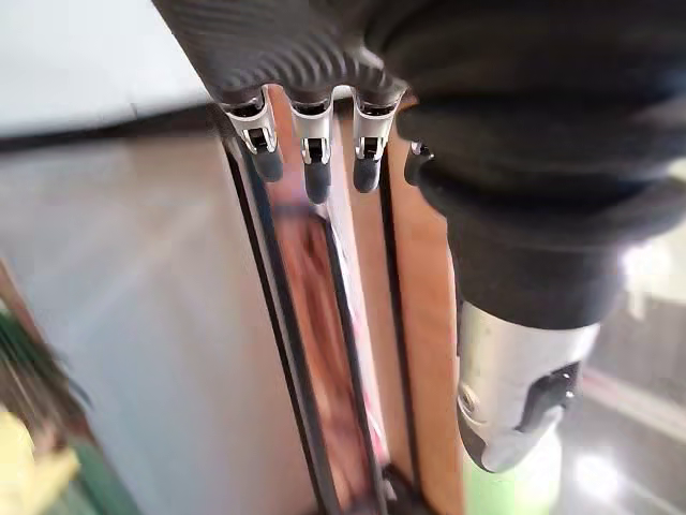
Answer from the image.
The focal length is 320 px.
Say which is nearer to the lens: the spot at x=266, y=53 or the spot at x=490, y=112.
Comparing how far the spot at x=266, y=53 and the spot at x=490, y=112 are from the camera, the nearer is the spot at x=490, y=112.
Report the depth value at the spot at x=463, y=380. Report lengths in cm.
The distance from the camera to the spot at x=463, y=380 is 10.2 centimetres.
distance from the spot at x=519, y=413 to the spot at x=463, y=380 in cm?
The spot at x=463, y=380 lies at a distance from the spot at x=519, y=413 of about 1.7 centimetres.
